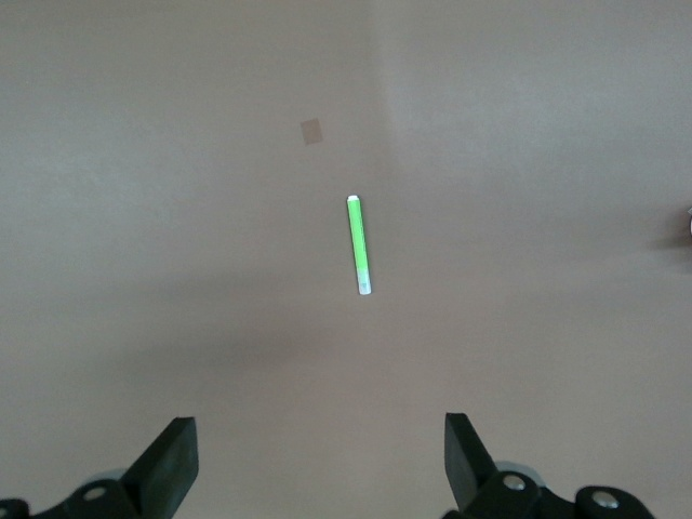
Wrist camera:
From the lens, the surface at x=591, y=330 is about 57.8 cm away.
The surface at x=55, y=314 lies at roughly 58.8 cm from the camera.
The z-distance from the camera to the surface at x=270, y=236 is 56.4 cm.
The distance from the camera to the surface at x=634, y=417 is 59.9 cm.
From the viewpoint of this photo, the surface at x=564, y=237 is 55.7 cm away.
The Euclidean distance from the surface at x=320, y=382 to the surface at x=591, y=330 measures 38.6 cm.
